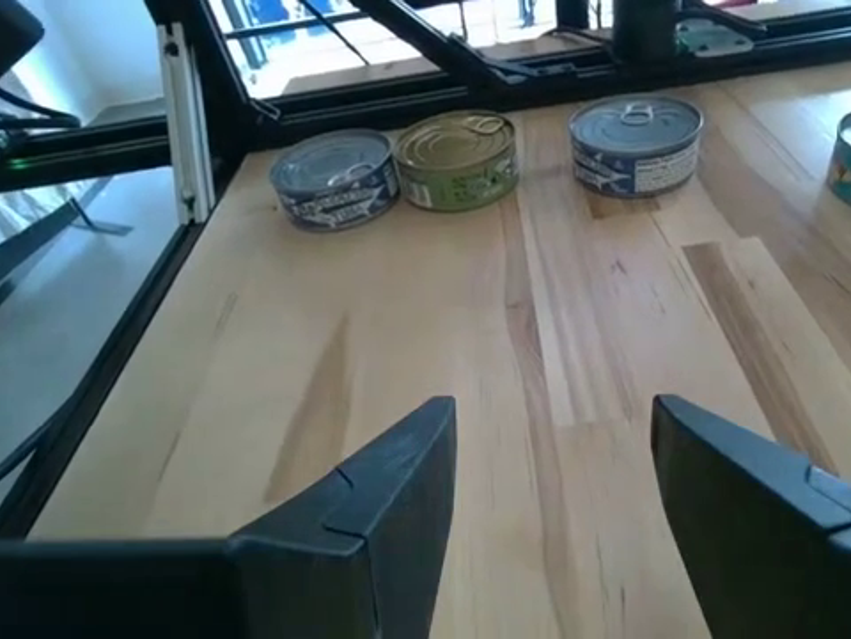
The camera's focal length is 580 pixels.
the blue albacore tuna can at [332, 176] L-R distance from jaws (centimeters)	left by 12.7
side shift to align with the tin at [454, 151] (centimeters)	left by 4.7
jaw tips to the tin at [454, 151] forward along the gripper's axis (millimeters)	304
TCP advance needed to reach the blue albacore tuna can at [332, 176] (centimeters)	29.1
